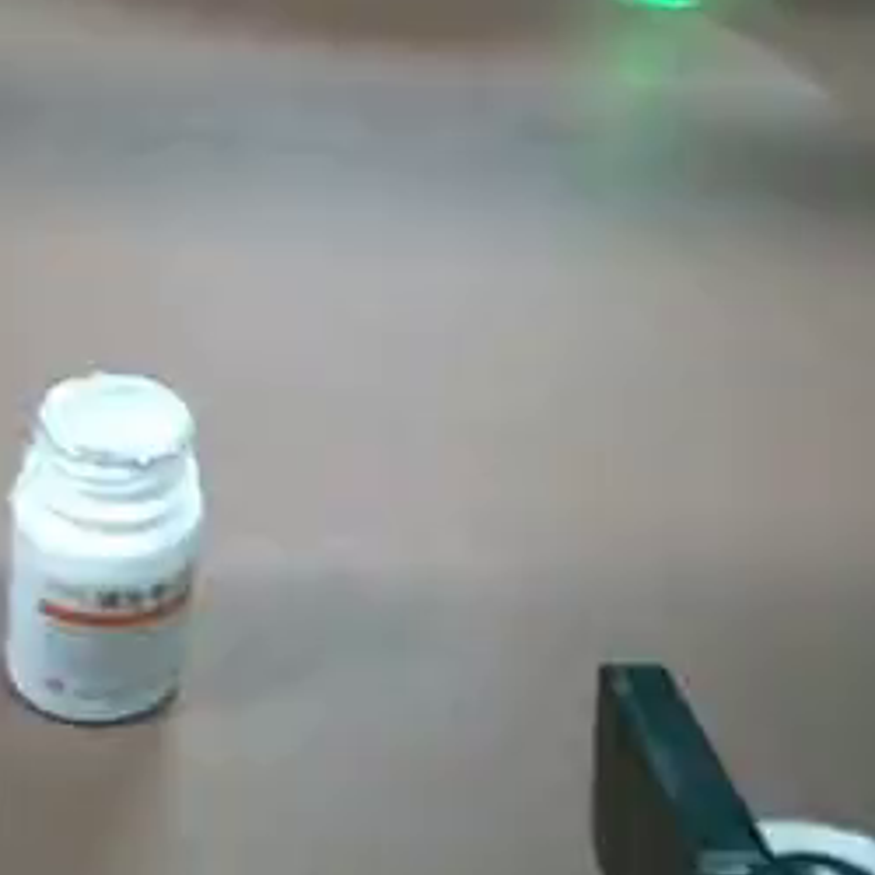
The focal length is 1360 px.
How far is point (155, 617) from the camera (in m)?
0.236
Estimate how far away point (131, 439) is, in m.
0.231
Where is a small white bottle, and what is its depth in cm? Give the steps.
Pixel: (110, 474)
Opposite edges: (98, 720), (111, 377)
Span in pixels = √((111 - 98)² + (720 - 377)²) = 343 px
True span ≈ 6.1 cm
Depth = focal length × true span / span in pixels = 1360 × 6.1 / 343 = 24.2 cm
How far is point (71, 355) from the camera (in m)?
0.361
